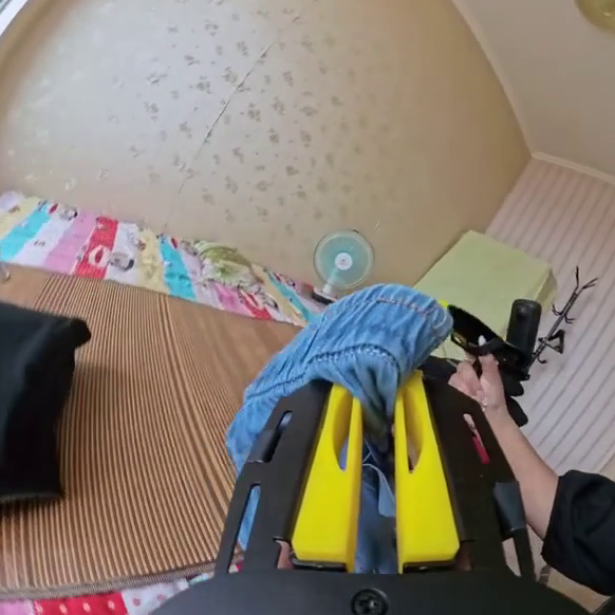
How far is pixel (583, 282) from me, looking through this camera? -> 1.82m.
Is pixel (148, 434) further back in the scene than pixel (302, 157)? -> No.
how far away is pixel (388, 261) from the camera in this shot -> 2.33m.
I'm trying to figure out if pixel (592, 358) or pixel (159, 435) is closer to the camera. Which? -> Pixel (159, 435).
